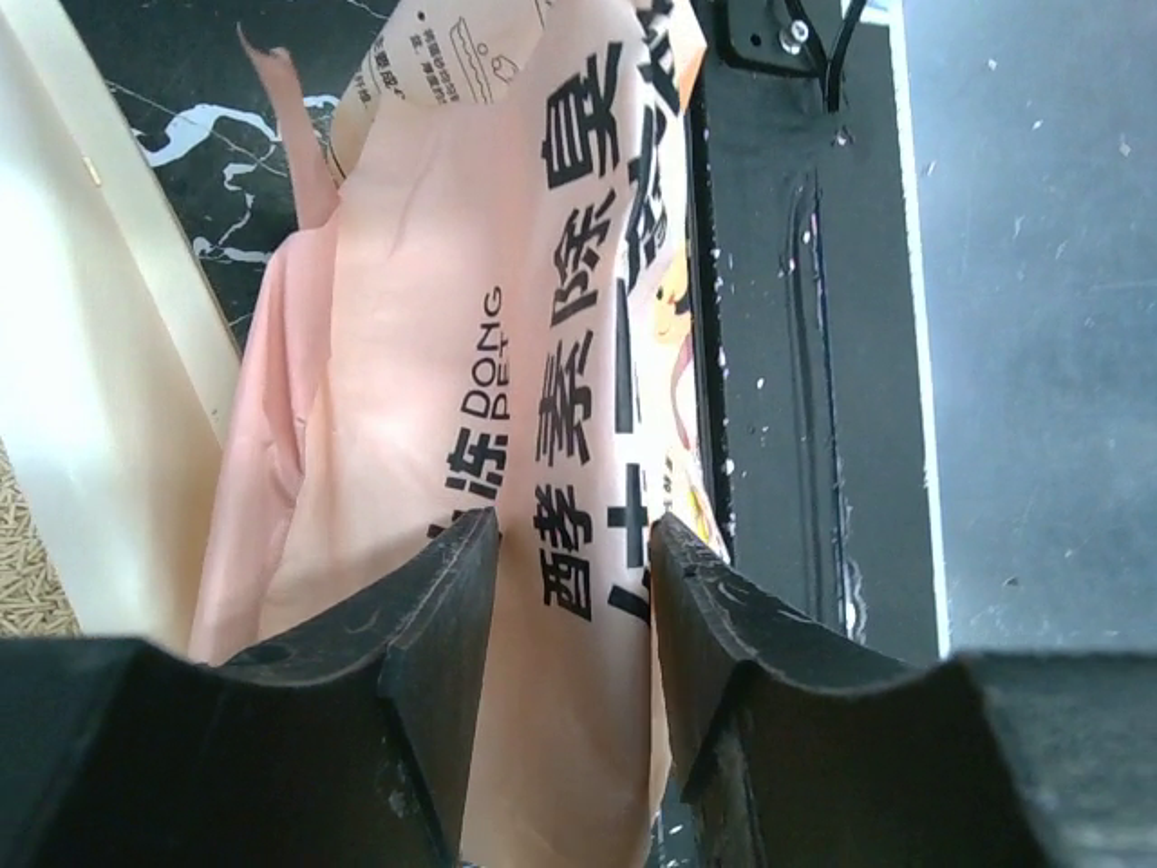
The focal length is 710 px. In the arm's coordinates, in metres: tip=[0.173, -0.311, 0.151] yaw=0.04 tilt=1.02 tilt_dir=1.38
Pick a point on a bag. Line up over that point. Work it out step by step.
Bag: pixel (472, 333)
Spot straight below the gripper: (572, 531)
Error right in the picture ~ -0.018 m
Error up in the picture ~ 0.045 m
Picture right, in the arm's axes = (cos(yaw), sin(yaw)) = (cos(0.04), sin(0.04)) = (0.999, 0.040)
Picture up, in the arm's axes = (-sin(yaw), cos(yaw)) = (-0.040, 0.999)
Move = error right * picture right + error up * picture up = -0.018 * (0.999, 0.040) + 0.045 * (-0.040, 0.999) = (-0.020, 0.044) m
Target = tip + move = (0.173, -0.311) + (-0.020, 0.044) = (0.153, -0.267) m
Length of the move = sqrt((-0.020)**2 + 0.044**2) = 0.048 m
Lined up to begin with (within 0.02 m)? 0.048 >= 0.02, so no
